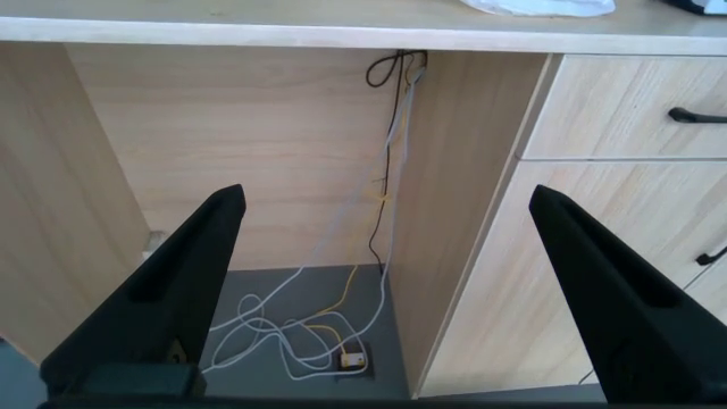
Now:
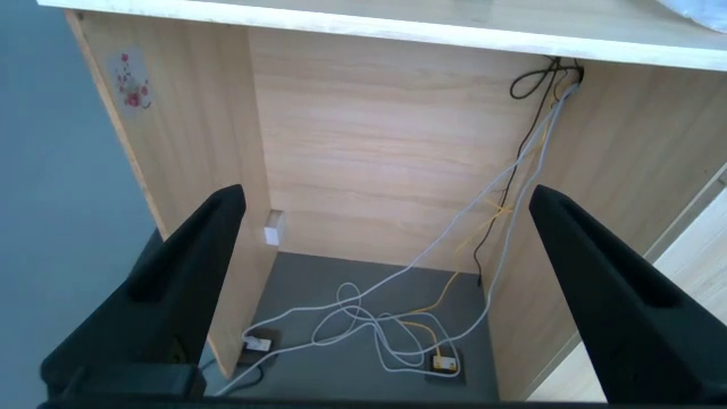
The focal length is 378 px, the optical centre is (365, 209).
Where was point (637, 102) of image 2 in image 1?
[460, 82]
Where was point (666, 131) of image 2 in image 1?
[479, 108]
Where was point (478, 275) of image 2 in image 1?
[378, 265]
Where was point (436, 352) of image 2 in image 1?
[342, 351]
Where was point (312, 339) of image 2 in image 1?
[213, 361]
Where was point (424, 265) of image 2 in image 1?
[328, 263]
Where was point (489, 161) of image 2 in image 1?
[363, 152]
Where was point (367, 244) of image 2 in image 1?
[265, 251]
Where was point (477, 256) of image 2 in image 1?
[372, 246]
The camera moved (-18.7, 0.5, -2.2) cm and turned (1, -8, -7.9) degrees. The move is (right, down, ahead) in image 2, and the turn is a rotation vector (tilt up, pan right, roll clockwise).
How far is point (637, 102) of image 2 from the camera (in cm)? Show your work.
Match in image 1: (460, 82)
Lens distortion: small
Without the rotation = (460, 82) rotated by (-1, 8, 7.9) degrees = (535, 102)
Shift in x = 535 - 637 = -102 px
Pixels from centre = 535 - 365 = 170 px
Depth = (focal length * move right - pixels from centre * move ahead) / shift = (378 * (-18.7) - 170 * (-2.2)) / (-102) = (-7068.6 - (-374)) / (-102) = -6694.6 / (-102) = 65.6 cm
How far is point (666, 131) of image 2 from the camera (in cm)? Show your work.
Match in image 1: (479, 108)
Lens distortion: small
Without the rotation = (479, 108) rotated by (-1, 8, 7.9) degrees = (552, 131)
Shift in x = 552 - 666 = -114 px
Pixels from centre = 552 - 365 = 187 px
Depth = (focal length * move right - pixels from centre * move ahead) / shift = (378 * (-18.7) - 187 * (-2.2)) / (-114) = (-7068.6 - (-411.4)) / (-114) = -6657.2 / (-114) = 58.4 cm
